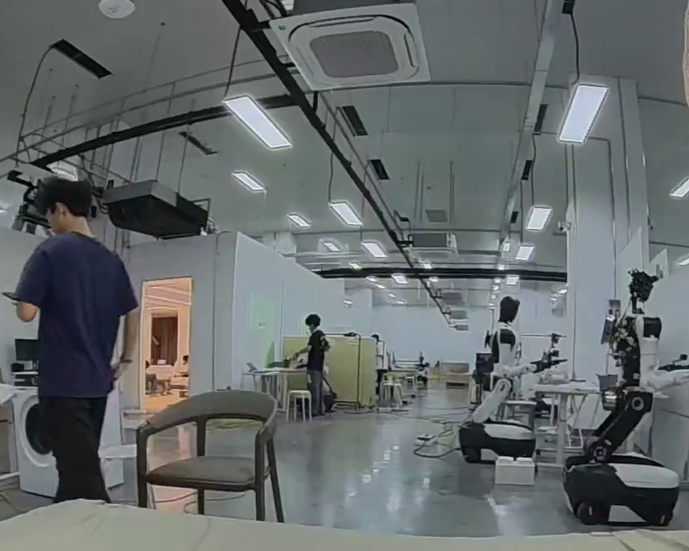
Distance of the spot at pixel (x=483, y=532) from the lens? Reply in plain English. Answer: The distance between the lens and the spot at pixel (x=483, y=532) is 2.27 metres.
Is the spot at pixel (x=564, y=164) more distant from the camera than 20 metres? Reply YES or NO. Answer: NO
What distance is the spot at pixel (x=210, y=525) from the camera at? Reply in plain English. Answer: The spot at pixel (x=210, y=525) appears at a camera distance of 1.13 metres.
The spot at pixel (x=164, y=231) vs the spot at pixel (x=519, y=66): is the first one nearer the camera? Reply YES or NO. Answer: NO
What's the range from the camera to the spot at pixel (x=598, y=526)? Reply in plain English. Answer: Measured from the camera, the spot at pixel (x=598, y=526) is 2.16 metres away.
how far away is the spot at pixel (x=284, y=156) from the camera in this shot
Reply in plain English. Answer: Measured from the camera, the spot at pixel (x=284, y=156) is 8.16 metres away.
